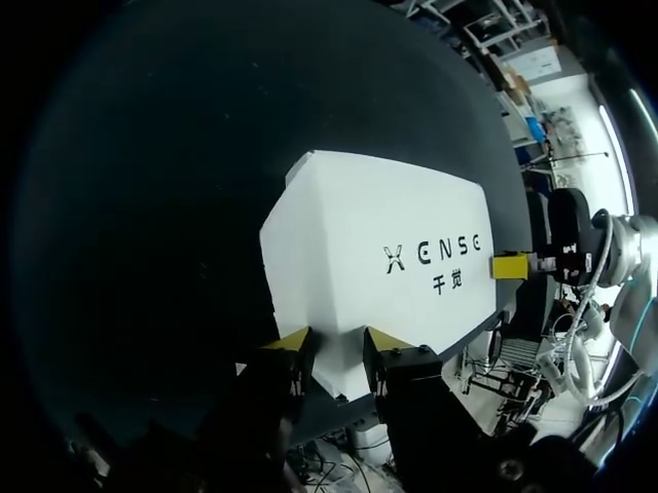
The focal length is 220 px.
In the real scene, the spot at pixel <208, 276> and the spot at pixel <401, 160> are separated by 187 millimetres, point to point.
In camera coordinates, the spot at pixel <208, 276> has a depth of 112 millimetres.
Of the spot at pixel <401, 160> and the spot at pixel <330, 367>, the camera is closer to the spot at pixel <330, 367>.
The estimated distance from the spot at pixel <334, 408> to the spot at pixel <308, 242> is 140 millimetres.
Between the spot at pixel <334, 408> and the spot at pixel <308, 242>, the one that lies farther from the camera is the spot at pixel <334, 408>.
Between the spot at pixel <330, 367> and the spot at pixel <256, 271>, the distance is 72 millimetres.
